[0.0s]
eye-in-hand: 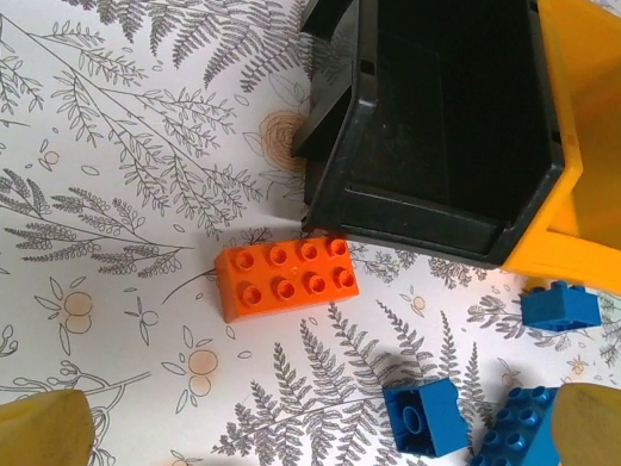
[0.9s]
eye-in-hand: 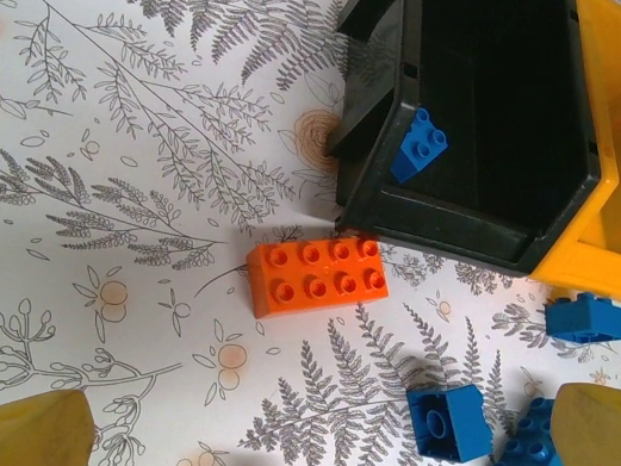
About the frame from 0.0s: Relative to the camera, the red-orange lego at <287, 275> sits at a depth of 21.5 centimeters.
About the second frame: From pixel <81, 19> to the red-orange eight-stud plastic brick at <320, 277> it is 17.1 centimeters.
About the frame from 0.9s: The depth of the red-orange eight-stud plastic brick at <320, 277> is 21.6 centimeters.
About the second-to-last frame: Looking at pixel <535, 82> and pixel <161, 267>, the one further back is pixel <535, 82>.
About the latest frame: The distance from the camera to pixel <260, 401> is 20.7 centimeters.
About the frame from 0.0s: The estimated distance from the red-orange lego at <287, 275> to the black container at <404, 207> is 6.6 centimeters.
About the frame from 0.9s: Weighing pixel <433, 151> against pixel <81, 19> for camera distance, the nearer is pixel <81, 19>.
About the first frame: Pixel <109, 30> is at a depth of 23.9 centimeters.
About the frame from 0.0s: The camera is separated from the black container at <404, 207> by 22.6 centimeters.
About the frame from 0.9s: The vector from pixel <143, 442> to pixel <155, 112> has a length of 15.0 centimeters.
